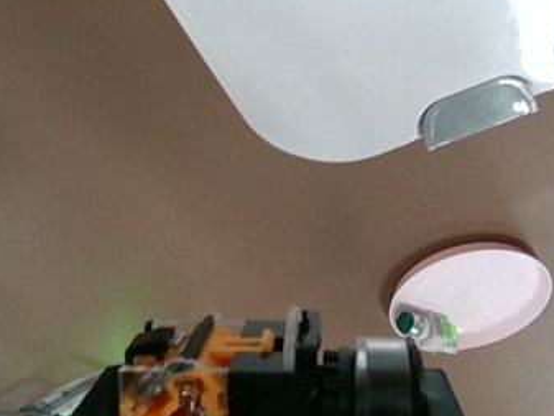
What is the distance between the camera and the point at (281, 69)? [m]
It's 0.323 m away.
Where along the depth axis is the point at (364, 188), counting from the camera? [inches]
About 23.7 in from the camera.
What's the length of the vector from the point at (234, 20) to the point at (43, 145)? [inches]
Approximately 11.9 in.
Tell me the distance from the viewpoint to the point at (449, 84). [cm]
Approximately 33.2 cm.
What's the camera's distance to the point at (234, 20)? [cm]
30.2 cm, roughly.
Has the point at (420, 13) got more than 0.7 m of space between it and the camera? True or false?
False
